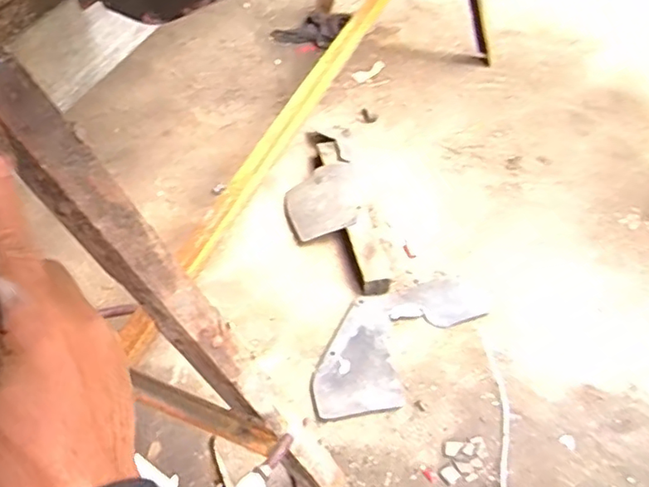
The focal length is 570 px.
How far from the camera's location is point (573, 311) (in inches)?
35.75

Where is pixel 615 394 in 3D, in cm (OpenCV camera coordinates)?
(41.1, 21.3, 81.3)

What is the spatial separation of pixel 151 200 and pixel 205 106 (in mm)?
279

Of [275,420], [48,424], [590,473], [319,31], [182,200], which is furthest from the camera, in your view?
[319,31]

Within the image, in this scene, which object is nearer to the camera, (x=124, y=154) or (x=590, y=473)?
(x=590, y=473)

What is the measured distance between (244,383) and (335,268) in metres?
0.415

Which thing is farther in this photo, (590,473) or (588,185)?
(588,185)

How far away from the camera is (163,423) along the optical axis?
2.600ft

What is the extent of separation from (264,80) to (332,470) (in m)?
0.873

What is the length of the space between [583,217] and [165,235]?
2.438 feet

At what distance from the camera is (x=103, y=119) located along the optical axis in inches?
46.33

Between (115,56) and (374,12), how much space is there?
0.793m

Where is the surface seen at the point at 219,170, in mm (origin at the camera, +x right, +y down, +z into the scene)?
(-200, -138, 1095)

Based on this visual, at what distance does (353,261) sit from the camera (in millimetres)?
961

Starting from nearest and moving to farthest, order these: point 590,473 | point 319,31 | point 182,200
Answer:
point 590,473, point 182,200, point 319,31

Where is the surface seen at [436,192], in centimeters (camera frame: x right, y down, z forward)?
(21.0, -9.5, 107.5)

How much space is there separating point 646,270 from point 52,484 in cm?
95.3

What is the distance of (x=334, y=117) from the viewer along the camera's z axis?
1198mm

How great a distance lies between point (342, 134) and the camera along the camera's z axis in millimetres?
1160

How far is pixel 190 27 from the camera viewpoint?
1387 millimetres

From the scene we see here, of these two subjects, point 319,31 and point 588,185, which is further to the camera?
point 319,31

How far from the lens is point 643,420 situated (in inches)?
30.97

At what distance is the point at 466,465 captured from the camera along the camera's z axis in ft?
2.474
